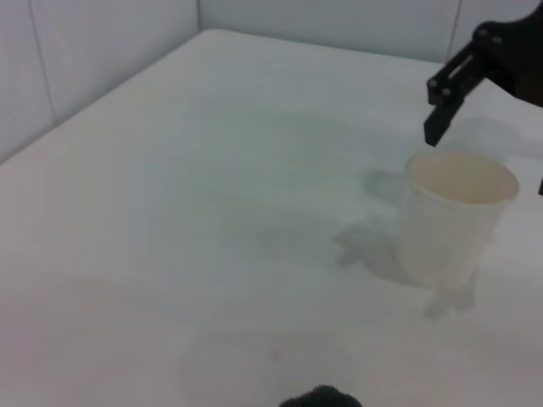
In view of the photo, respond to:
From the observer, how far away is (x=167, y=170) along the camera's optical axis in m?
0.471

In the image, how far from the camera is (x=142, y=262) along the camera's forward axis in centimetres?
37.1

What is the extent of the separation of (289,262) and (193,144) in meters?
0.189

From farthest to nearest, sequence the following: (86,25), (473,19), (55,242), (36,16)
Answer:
1. (473,19)
2. (86,25)
3. (36,16)
4. (55,242)

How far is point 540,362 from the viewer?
32.5 centimetres

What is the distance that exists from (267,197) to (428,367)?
0.195 m

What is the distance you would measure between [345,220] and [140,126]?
0.240 metres

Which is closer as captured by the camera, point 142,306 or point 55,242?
point 142,306

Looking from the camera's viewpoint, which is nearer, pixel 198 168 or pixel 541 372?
pixel 541 372

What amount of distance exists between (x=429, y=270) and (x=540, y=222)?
6.14 inches

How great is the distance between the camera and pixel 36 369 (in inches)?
11.58

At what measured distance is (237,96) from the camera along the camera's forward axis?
614mm

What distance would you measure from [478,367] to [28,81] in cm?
43.5

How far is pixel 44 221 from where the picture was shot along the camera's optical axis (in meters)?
0.399

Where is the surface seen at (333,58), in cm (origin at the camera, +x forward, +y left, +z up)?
(74.0, -9.6, 21.1)

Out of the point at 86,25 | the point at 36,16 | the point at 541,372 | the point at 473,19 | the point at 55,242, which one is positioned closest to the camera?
the point at 541,372

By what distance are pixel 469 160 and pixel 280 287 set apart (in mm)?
160

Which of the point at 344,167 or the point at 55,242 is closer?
the point at 55,242

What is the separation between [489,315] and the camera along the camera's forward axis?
1.163 ft

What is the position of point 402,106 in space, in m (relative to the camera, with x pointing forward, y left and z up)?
(0.624, -0.164, 0.120)

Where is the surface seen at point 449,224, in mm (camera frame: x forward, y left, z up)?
(328, -116, -12)

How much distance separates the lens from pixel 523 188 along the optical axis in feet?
1.614

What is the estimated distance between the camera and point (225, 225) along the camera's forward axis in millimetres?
413
